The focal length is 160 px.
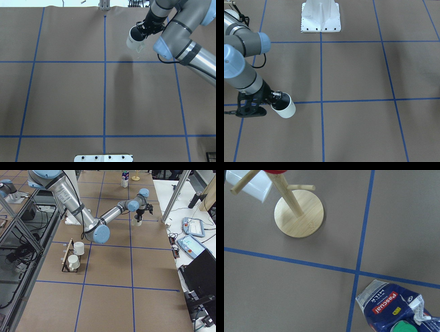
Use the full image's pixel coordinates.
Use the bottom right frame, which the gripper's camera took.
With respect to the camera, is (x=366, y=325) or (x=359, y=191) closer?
(x=366, y=325)

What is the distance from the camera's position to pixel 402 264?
0.39m

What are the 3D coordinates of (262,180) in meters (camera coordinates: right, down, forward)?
(-0.120, -0.123, 0.269)

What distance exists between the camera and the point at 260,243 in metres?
0.41

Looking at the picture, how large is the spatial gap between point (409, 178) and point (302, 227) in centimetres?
31.4

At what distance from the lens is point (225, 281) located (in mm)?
395

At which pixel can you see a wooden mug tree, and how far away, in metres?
(299, 214), 0.386 metres

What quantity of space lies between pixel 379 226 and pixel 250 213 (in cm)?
34.1

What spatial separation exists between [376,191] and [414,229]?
5.55 inches

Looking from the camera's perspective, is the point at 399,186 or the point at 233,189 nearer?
the point at 233,189

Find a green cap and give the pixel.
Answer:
[404, 328]

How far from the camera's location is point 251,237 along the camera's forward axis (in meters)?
0.41

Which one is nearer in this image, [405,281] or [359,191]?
[405,281]

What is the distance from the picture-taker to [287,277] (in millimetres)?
394

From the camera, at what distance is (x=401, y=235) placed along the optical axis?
401mm

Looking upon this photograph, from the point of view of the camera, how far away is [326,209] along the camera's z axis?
41.3 centimetres

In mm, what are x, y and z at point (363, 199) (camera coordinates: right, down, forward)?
(84, -138, 414)

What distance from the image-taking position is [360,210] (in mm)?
411

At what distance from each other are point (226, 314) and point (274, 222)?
0.844 feet
